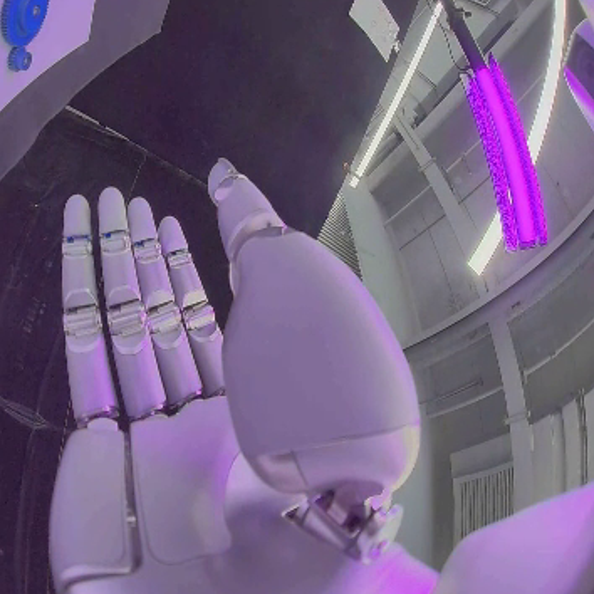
### Please tell me whether pixel [269, 133] or pixel [388, 197] is farther from the camera.
pixel [388, 197]

### Looking at this photo, what's the depth of pixel [234, 34]? In cm, please.
61.9 centimeters

### Out of pixel [93, 163] and pixel [321, 213], which is closer in?
pixel [93, 163]

